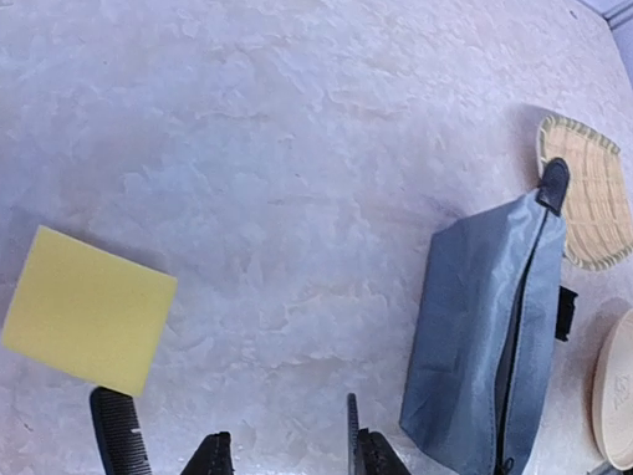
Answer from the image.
Tell me how far into the scene pixel [605, 342] sits, measured from the camera. (in metres)
Answer: 0.415
Assess if pixel [583, 460] is at a larger distance from the camera than pixel [50, 443]. Write 1 for yes and 0 for no.
Answer: 1
From where this photo was taken, how far away is pixel [174, 233], in metres?
Answer: 0.264
